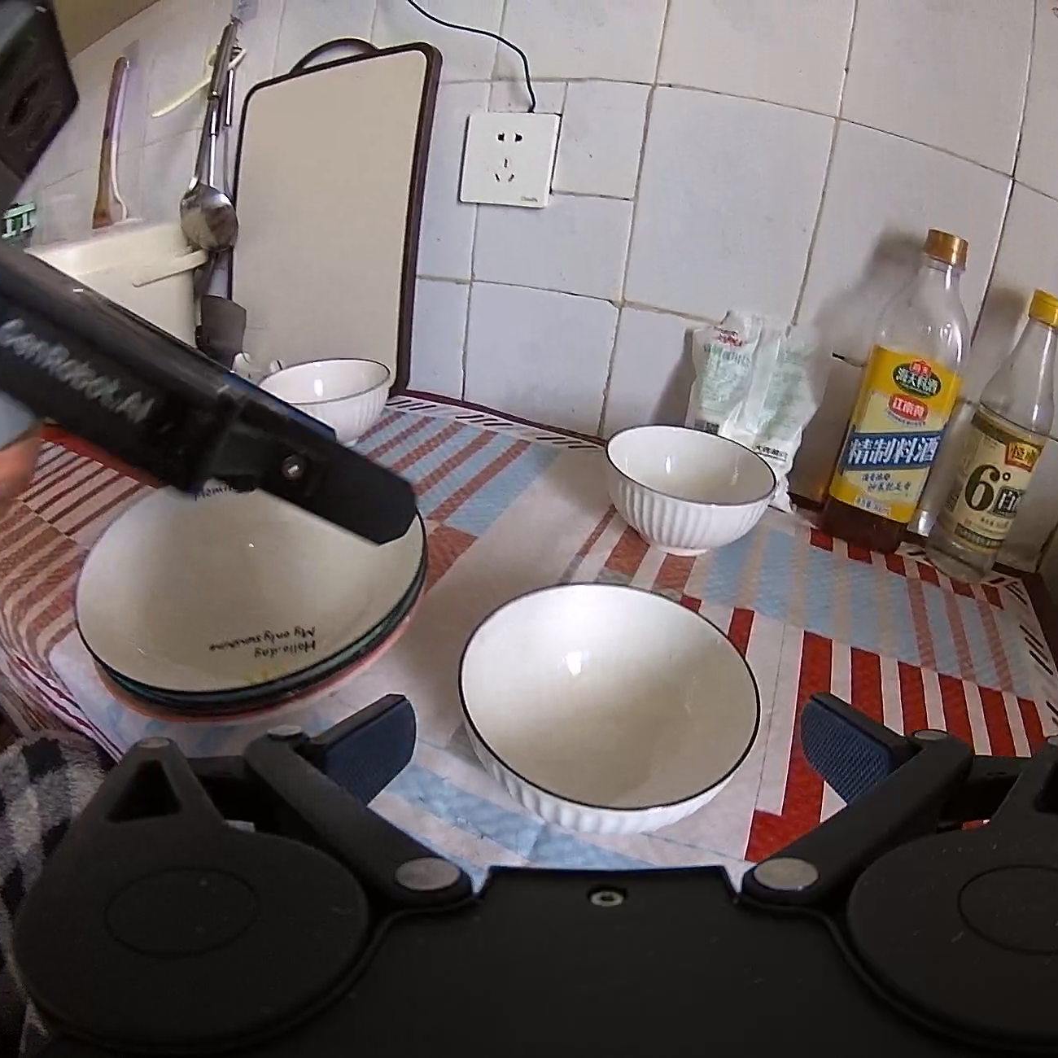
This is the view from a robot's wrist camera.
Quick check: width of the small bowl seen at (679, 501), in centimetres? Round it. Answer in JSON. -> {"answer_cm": 10}
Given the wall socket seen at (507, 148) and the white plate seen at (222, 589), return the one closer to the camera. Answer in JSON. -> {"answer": "white plate"}
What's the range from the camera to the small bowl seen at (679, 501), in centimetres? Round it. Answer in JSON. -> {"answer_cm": 36}
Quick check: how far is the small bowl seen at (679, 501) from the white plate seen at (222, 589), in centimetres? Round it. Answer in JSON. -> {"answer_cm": 28}
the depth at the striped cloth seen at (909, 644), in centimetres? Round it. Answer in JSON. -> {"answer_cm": 37}
